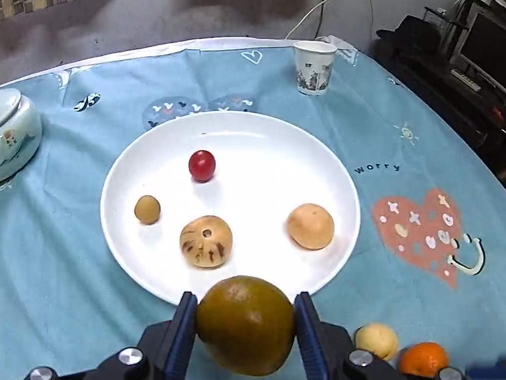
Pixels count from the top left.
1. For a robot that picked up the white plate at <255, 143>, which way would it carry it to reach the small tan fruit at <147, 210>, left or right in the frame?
left
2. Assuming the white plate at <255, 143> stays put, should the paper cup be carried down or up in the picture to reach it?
down
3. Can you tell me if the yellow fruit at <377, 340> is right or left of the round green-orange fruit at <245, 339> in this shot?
right
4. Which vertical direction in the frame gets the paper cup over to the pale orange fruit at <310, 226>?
down
